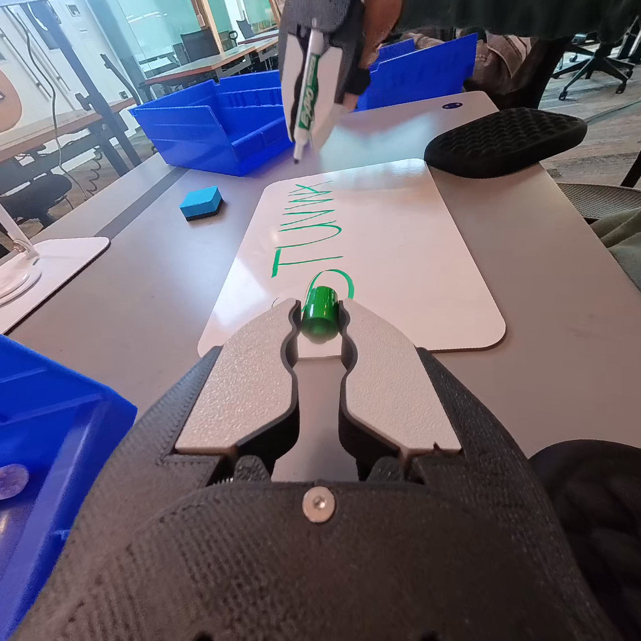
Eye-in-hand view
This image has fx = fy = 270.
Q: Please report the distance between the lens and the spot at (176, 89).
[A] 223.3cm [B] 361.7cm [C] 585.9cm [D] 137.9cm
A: B
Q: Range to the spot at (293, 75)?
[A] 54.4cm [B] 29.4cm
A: B
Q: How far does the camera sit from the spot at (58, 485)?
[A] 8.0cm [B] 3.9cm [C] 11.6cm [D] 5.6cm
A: C
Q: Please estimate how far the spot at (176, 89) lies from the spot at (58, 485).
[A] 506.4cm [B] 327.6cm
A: A
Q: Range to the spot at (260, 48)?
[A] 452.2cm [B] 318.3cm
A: B
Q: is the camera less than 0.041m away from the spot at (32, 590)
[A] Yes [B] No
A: B
